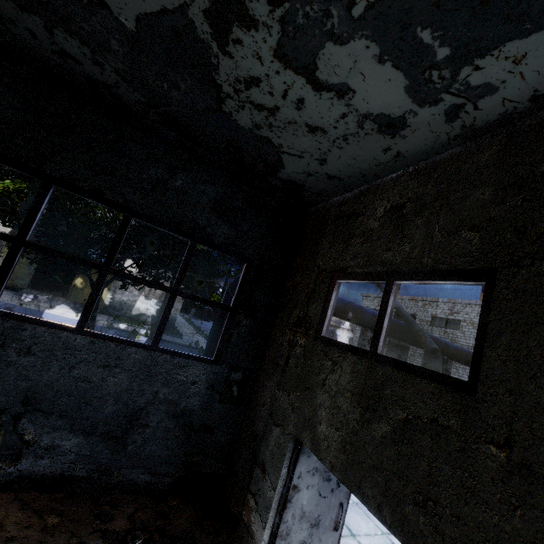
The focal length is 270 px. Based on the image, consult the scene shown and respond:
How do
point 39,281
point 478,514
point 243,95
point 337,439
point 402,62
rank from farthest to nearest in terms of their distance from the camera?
1. point 39,281
2. point 243,95
3. point 337,439
4. point 402,62
5. point 478,514

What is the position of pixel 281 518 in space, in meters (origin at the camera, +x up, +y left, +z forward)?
(-4.00, -0.16, 4.41)

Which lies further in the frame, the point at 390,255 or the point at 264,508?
the point at 264,508

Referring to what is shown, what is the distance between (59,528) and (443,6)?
793 cm

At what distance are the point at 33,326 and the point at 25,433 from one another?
1738 millimetres

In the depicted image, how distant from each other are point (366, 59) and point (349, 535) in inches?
348

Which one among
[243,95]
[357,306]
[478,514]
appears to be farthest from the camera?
[357,306]

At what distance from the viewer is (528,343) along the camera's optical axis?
2.39 meters

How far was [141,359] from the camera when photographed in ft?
17.3

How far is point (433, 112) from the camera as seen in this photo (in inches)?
133

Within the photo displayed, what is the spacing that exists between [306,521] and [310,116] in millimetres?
6473

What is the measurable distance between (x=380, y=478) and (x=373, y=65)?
4650 mm

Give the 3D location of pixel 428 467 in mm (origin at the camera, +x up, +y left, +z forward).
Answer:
(-1949, -1560, 2705)

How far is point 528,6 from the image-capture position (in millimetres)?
2215

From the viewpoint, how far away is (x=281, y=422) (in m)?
4.95

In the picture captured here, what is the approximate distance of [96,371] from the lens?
4.93m

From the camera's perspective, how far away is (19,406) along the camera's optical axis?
14.6 ft

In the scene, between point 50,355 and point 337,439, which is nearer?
point 337,439

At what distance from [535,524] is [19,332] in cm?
664

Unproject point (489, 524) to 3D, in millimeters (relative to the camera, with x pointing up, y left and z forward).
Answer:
(-2046, -1757, 2201)

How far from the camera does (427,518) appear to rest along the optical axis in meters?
2.57

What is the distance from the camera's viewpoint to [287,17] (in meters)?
2.85

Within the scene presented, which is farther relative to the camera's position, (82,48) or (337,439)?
(82,48)
